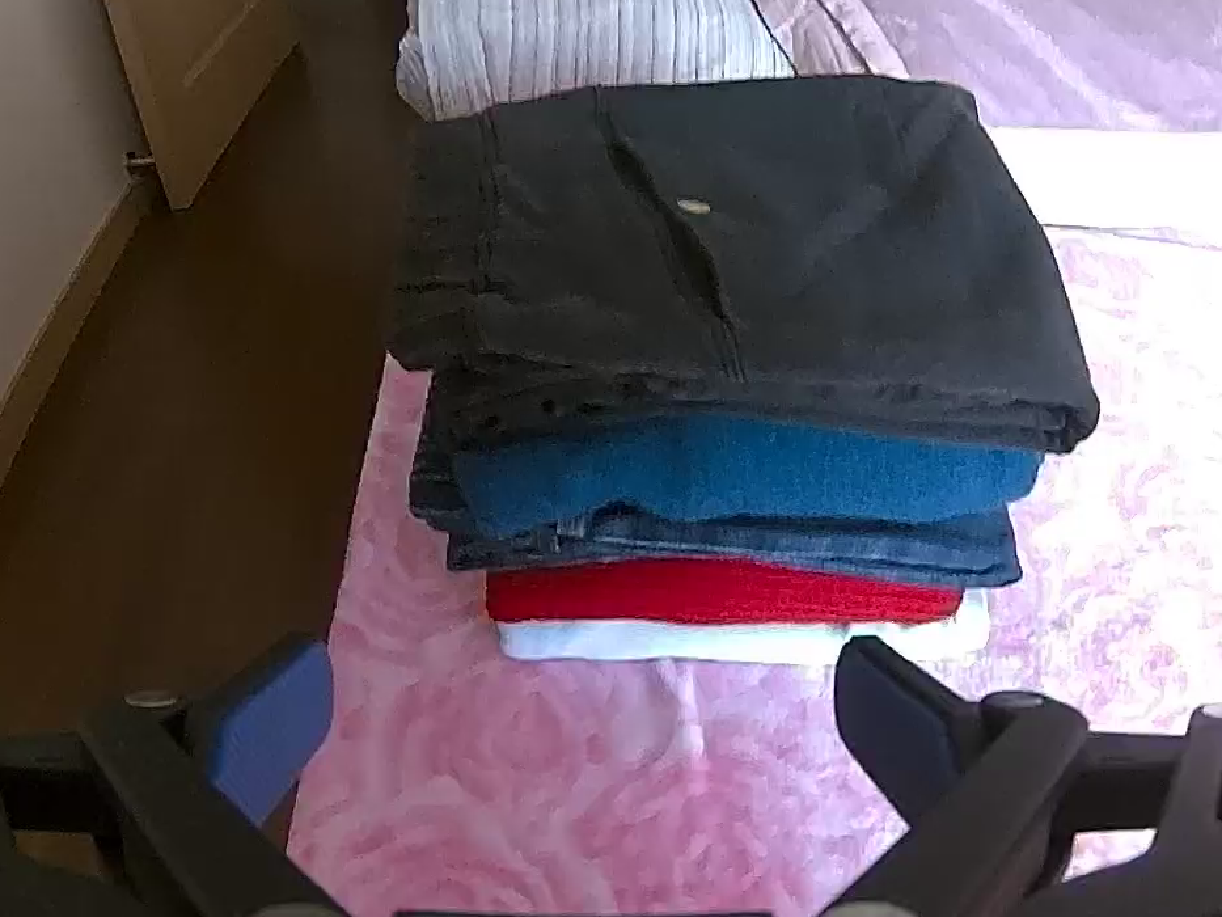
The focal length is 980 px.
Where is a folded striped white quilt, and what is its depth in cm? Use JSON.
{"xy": [579, 9], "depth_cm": 78.2}
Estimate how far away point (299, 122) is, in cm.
191.6
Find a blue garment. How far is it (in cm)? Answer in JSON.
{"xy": [735, 474], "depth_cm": 39.6}
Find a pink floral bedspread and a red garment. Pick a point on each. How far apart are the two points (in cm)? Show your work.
Pink floral bedspread: at (550, 794), depth ≈ 44.1 cm
Red garment: at (710, 595), depth ≈ 45.8 cm
Offset in the image plane ≈ 12.2 cm
Depth offset = 45.8 − 44.1 = 1.7 cm
Straight-line distance = √(offset in the image plane² + depth offset²) = √(12.2² + 1.7²) = 12.3 cm
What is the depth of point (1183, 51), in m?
0.747
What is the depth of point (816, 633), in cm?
48.6
